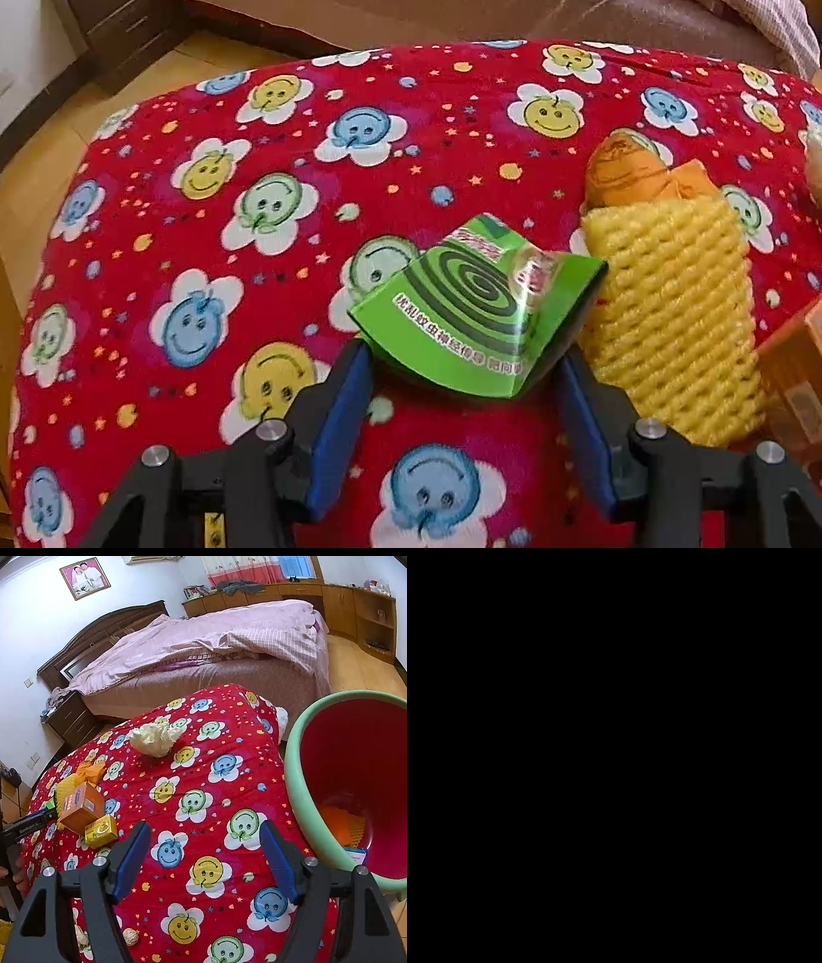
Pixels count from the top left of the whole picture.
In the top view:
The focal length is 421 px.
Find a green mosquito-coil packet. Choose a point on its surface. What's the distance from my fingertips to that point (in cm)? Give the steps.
Where the fingertips would meet: pixel (467, 349), depth ~ 13.1 cm
Green mosquito-coil packet: pixel (474, 302), depth ~ 11.4 cm
Forward = object depth - fingertip depth = 11.4 - 13.1 = -1.7 cm
Right of the fingertips ~ 0.2 cm
Down from the fingertips ~ -1.8 cm
Straight-line distance = sqrt(forward**2 + right**2 + down**2) = sqrt((-1.7)**2 + 0.2**2 + (-1.8)**2) = 2.5 cm
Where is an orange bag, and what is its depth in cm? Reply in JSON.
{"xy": [630, 172], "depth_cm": 14.1}
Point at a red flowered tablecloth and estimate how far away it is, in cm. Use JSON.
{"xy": [201, 213], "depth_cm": 15.0}
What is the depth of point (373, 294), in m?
0.116
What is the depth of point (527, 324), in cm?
11.0
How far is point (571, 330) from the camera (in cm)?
10.5
